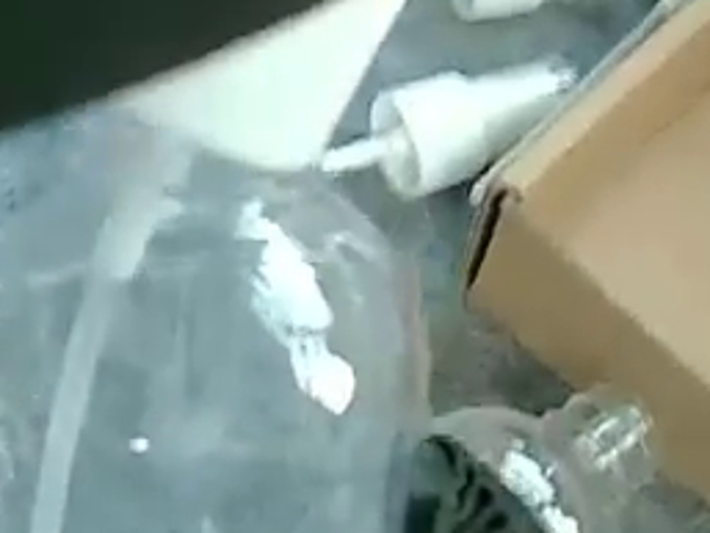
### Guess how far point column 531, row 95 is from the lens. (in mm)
It's about 274 mm away.

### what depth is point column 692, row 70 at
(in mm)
Looks like 273 mm.

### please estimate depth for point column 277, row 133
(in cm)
Close to 11.4 cm.

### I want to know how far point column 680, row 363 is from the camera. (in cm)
Approximately 21.5 cm.

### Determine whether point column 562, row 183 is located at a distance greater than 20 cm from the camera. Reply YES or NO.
YES

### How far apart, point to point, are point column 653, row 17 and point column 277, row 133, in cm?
Approximately 19.8 cm.

